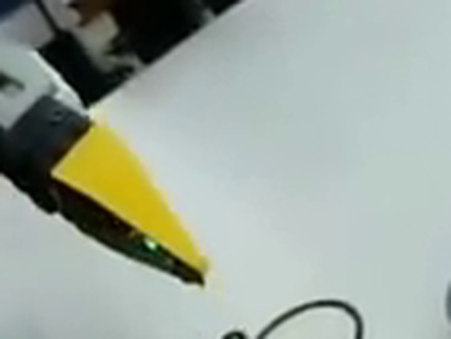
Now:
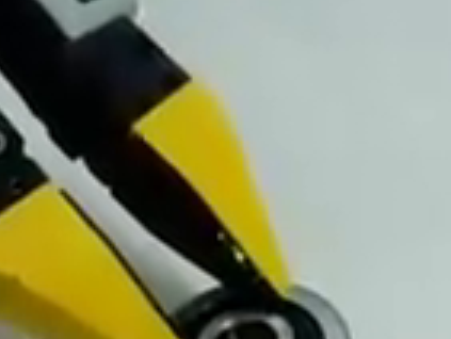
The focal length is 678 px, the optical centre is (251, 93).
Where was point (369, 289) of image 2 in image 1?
out of view
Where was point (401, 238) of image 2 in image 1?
out of view
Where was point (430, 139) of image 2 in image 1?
out of view
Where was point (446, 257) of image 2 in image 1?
out of view
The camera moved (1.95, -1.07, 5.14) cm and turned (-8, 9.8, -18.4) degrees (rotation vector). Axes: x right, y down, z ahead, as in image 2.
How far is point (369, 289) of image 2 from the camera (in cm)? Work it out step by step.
Match in image 1: out of view, so can't triangulate
Depth ≈ 15.9 cm
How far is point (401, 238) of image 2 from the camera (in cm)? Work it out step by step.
Match in image 1: out of view, so can't triangulate
Depth ≈ 17.3 cm
